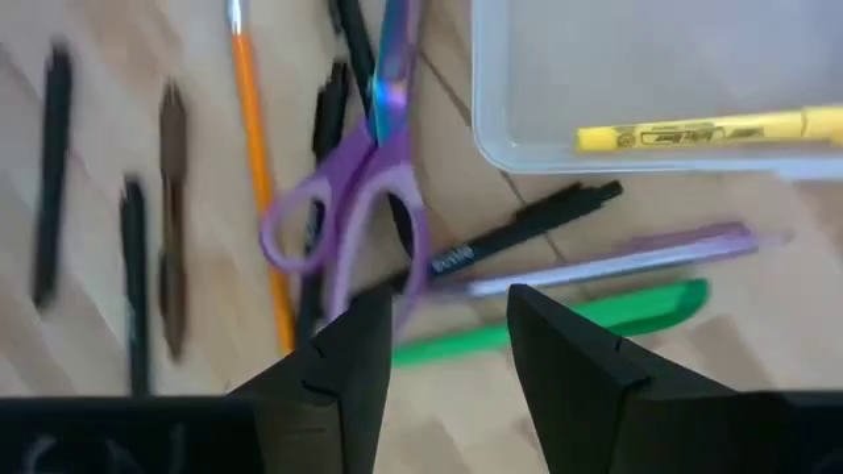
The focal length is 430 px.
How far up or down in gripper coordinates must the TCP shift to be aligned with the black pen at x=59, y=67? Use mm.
61 millimeters up
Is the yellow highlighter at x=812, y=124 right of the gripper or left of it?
right
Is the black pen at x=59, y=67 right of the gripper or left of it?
left
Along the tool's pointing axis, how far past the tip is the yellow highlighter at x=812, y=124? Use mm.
67 millimeters
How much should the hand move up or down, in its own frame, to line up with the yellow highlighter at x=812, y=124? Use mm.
40 millimeters up
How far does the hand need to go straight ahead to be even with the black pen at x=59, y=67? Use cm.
14.3 centimeters
